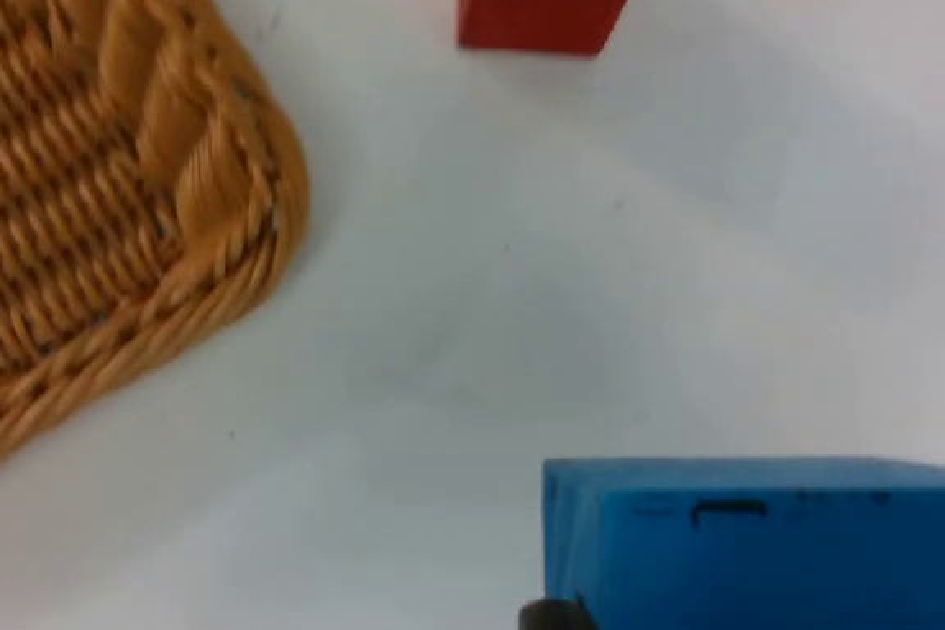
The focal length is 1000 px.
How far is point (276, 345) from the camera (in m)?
0.309
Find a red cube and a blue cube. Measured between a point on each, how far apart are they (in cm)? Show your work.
Red cube: at (543, 15), depth ≈ 31.5 cm
Blue cube: at (750, 606), depth ≈ 10.3 cm
Offset in the image plane ≈ 14.3 cm
Depth offset = 31.5 - 10.3 = 21.2 cm
Total distance = √(offset in the image plane² + depth offset²) = √(14.3² + 21.2²) = 25.6 cm
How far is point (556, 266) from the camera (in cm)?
32.3
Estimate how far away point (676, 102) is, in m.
0.340
